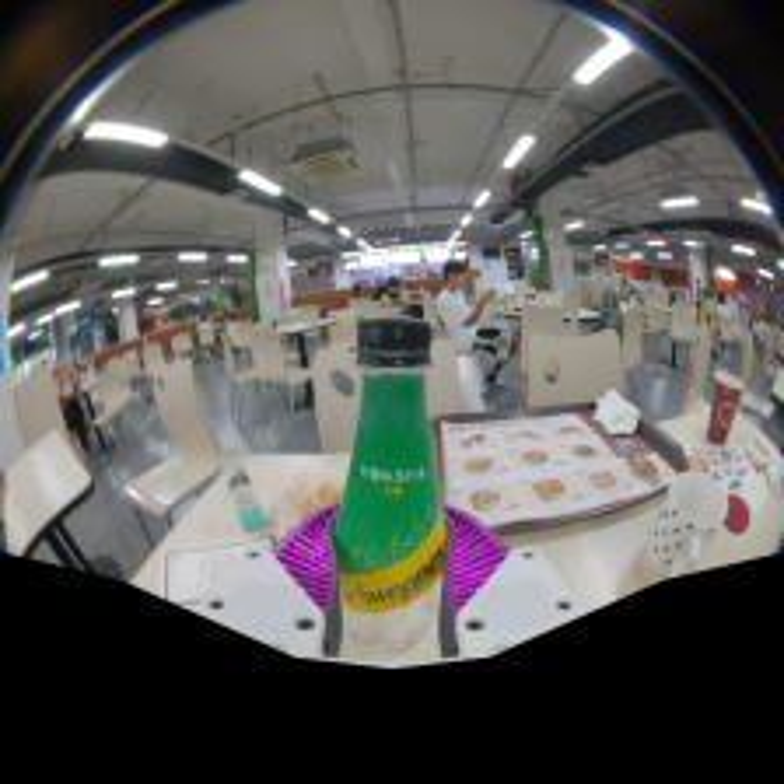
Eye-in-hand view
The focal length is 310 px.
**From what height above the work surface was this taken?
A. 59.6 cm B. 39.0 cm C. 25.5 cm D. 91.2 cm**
C

